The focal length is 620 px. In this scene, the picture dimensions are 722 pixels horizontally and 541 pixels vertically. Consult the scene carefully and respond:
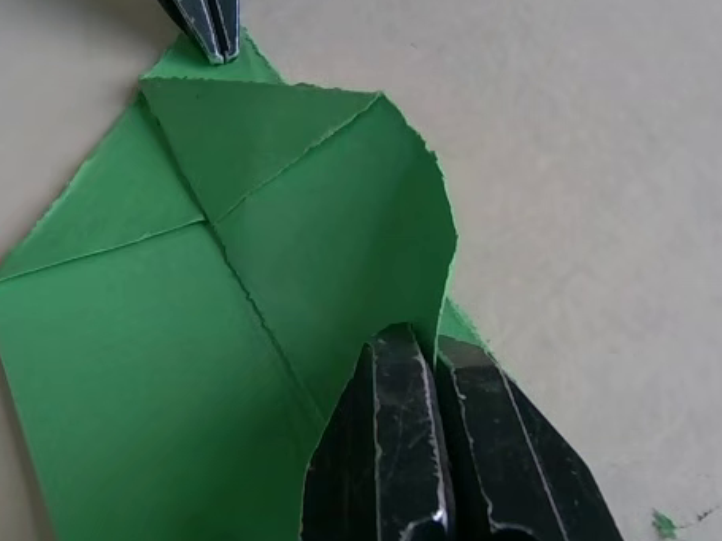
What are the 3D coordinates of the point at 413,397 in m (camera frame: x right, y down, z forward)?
(0.006, 0.015, 0.073)

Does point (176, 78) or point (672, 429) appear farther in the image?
point (176, 78)

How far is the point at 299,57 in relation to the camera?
14.6 cm

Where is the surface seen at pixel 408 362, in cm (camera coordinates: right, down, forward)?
(0.6, 1.3, 8.4)

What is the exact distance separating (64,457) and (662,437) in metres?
0.095

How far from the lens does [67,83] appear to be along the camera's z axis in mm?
140

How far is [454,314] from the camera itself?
0.355 ft

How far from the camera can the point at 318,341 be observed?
0.111 m

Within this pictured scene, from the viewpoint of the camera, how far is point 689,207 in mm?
124

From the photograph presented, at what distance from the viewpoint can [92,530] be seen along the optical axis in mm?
92

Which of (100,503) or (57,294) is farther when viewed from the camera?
(57,294)

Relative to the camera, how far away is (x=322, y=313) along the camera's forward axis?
113 millimetres

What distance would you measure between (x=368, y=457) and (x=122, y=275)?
0.240 ft

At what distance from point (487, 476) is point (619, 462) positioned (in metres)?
0.045

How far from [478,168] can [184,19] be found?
7.2 centimetres

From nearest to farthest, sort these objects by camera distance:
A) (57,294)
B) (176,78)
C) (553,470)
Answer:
1. (553,470)
2. (57,294)
3. (176,78)

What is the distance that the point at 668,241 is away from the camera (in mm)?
119
